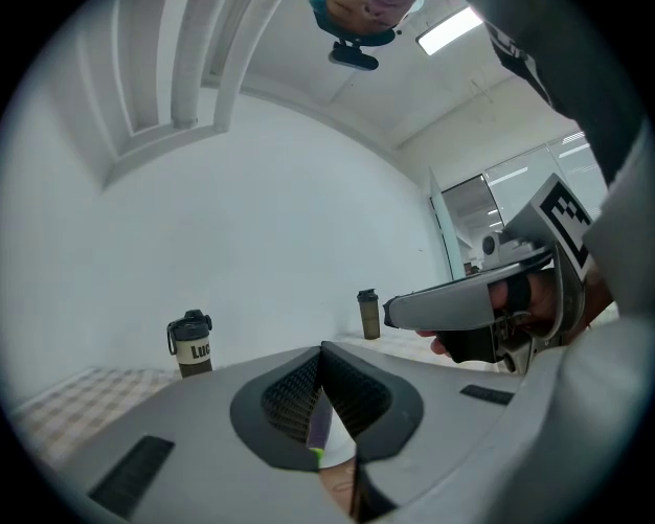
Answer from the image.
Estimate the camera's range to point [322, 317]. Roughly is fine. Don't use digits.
Twenty-eight inches
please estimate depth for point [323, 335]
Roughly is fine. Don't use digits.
Twenty-eight inches
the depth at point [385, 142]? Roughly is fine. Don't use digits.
Eighty-six inches
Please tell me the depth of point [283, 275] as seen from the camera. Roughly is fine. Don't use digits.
Twenty-six inches
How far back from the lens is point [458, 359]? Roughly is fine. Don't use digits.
Four inches
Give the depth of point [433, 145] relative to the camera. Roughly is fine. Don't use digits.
Eighty-one inches
